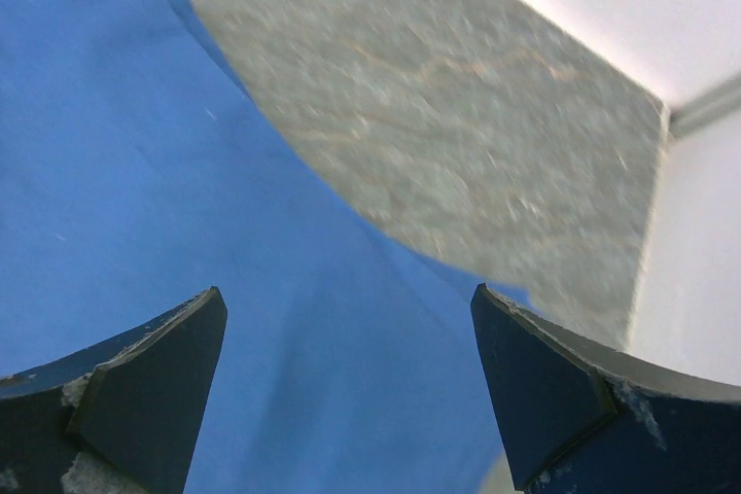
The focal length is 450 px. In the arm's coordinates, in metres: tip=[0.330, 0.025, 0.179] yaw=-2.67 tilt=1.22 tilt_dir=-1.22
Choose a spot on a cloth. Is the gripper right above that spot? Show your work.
Cloth: at (118, 192)
Going straight down, the gripper lands at: (293, 333)
Offset right in the picture ≈ -0.093 m
Offset up in the picture ≈ 0.065 m
Picture right, in the arm's axes = (cos(yaw), sin(yaw)) = (cos(-2.67), sin(-2.67)) = (-0.891, -0.454)
Picture up, in the arm's axes = (-sin(yaw), cos(yaw)) = (0.454, -0.891)
Move = offset right · picture right + offset up · picture up = -0.093 · (-0.891, -0.454) + 0.065 · (0.454, -0.891) = (0.112, -0.016) m
Goal = tip + move = (0.330, 0.025) + (0.112, -0.016) = (0.442, 0.009) m
Distance to move = √(0.112² + (-0.016)²) = 0.113 m
Lined up (within 0.02 m)? 0.113 ≥ 0.02, so no
